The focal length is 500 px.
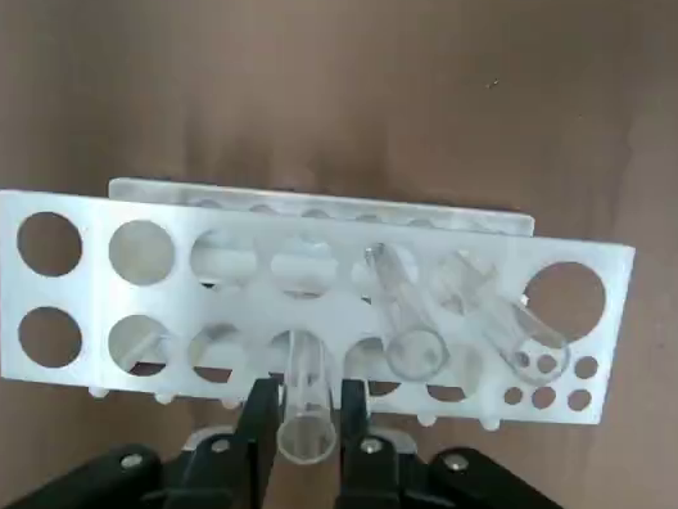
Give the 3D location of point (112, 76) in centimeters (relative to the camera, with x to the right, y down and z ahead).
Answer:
(-11.6, -9.1, 25.1)

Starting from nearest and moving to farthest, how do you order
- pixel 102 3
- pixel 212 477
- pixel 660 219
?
pixel 212 477 < pixel 102 3 < pixel 660 219

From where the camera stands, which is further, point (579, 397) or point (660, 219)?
point (660, 219)

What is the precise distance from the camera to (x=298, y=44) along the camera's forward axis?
24.9 cm

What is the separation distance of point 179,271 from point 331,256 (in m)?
0.053

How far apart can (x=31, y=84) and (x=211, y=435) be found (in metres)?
0.225

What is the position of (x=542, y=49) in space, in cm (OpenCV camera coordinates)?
(10.3, -10.4, 25.0)

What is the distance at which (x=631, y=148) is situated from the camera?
0.854ft

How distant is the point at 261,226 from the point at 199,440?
0.241 feet

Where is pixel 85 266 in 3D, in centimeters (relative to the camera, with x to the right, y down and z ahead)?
(-8.8, 0.4, 17.2)

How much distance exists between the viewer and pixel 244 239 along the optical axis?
0.558ft

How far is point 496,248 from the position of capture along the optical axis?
17.2 cm

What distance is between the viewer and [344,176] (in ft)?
0.861

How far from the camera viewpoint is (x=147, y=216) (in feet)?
0.551

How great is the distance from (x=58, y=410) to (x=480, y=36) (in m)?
0.311

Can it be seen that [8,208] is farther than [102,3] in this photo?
No

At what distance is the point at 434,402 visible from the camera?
184mm

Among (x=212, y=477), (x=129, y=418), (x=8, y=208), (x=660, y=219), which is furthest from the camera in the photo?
(x=129, y=418)

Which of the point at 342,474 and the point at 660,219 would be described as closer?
the point at 342,474

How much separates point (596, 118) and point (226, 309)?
21.2 centimetres

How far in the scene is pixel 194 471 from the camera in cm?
10.0

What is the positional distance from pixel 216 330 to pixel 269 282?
0.028 m

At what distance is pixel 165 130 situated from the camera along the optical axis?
25.7 centimetres
